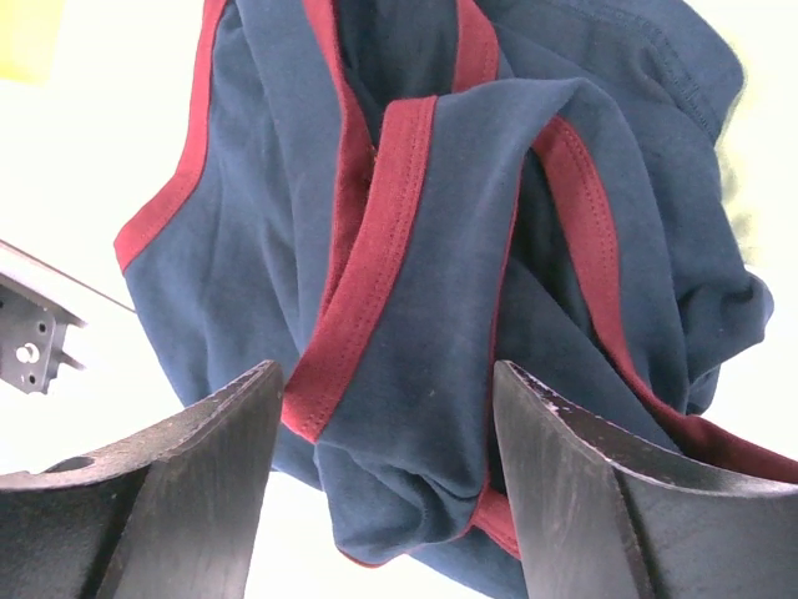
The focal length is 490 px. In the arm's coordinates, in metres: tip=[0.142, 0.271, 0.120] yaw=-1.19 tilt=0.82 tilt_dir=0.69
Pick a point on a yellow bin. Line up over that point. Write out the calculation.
Yellow bin: pixel (29, 21)
Where the gripper would land: (387, 369)
Offset right in the image ≈ -0.250 m
Offset up in the image ≈ 0.168 m
Image right, in the arm's axes = (cos(yaw), sin(yaw)) = (cos(-1.19), sin(-1.19)) = (0.372, -0.928)
Image up, in the arm's axes = (-sin(yaw), cos(yaw)) = (0.928, 0.372)
Move = offset right · image right + offset up · image up = -0.250 · (0.372, -0.928) + 0.168 · (0.928, 0.372) = (0.063, 0.294) m
Goal = tip + move = (0.142, 0.271) + (0.063, 0.294) = (0.205, 0.565) m
Length of the move = √(0.063² + 0.294²) = 0.301 m
Lined up already (within 0.02 m)? 0.301 ≥ 0.02, so no
